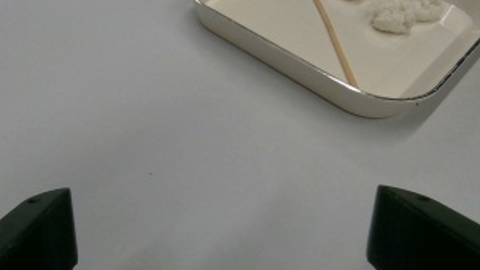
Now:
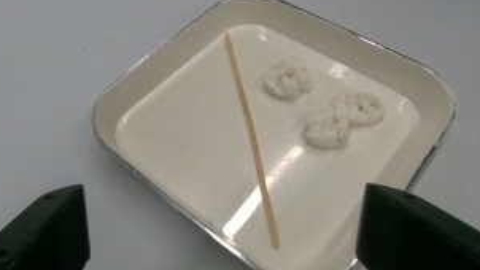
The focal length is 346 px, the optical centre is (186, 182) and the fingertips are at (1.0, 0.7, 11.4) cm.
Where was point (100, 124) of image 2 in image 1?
out of view
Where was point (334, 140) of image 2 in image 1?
[401, 24]
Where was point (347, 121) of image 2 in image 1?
[412, 11]
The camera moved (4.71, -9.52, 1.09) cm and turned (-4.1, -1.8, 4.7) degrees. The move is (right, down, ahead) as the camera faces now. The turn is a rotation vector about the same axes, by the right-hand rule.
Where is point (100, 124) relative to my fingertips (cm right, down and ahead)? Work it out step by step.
In image 1: out of view, so can't triangulate
Depth ≈ 18.4 cm
Right of the camera = (x − centre x) × depth / focal length = (100 − 186) × 18.4 / 346 = -4.6 cm
Down from the camera = (y − centre y) × depth / focal length = (124 − 182) × 18.4 / 346 = -3.1 cm
From the fingertips = (right, down, depth) − fingertips = (-4.6, -3.1, 18.4) − (1.0, 0.7, 11.4) = (-5.6, -3.8, 7.0) cm
Between the fingers? no
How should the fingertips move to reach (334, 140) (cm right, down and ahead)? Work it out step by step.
In image 1: (401, 24)
Lens distortion: small
Corrected for the turn = (401, 24) rotated by (4.1, 1.8, -4.7) degrees = (409, -29)
Parallax in y = -29 − 140 = -169 px
Pixels from centre = -29 − 182 = -211 px
Depth = (focal length × move down − pixels from centre × move ahead) / parallax = (346 × (-9.52) − (-211) × 1.09) / (-169) = (-3293.92 − (-229.99)) / (-169) = -3063.93 / (-169) = 18.1 cm
Right of the camera = (x − centre x) × depth / focal length = (334 − 186) × 18.1 / 346 = 7.7 cm
Down from the camera = (y − centre y) × depth / focal length = (140 − 182) × 18.1 / 346 = -2.2 cm
From the fingertips = (right, down, depth) − fingertips = (7.7, -2.2, 18.1) − (1.0, 0.7, 11.4) = (6.7, -2.9, 6.7) cm
Between the fingers? no
